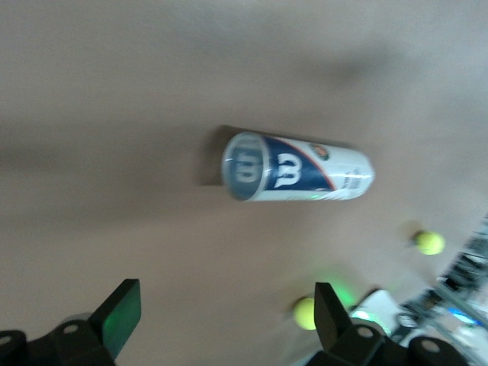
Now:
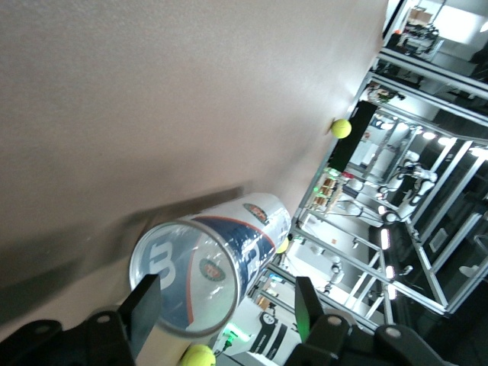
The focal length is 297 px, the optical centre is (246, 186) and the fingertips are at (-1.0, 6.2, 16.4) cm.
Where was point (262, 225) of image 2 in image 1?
[316, 158]
